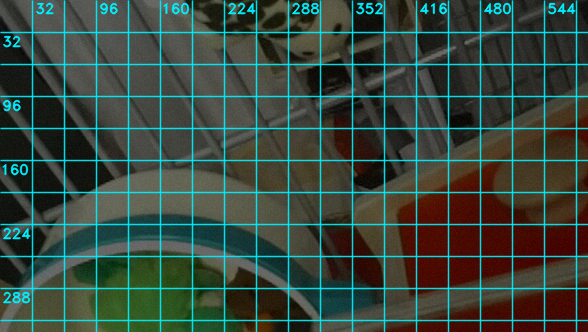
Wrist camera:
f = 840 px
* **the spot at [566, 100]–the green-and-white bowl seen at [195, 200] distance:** 140 mm
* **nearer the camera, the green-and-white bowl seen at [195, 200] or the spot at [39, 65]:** The green-and-white bowl seen at [195, 200]
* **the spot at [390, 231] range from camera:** 308 mm
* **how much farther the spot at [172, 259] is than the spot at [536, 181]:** 70 mm
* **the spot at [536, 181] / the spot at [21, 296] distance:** 176 mm
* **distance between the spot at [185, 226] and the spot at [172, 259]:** 43 mm
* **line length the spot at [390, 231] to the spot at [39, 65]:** 487 mm
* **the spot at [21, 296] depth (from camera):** 293 mm
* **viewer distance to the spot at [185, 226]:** 290 mm
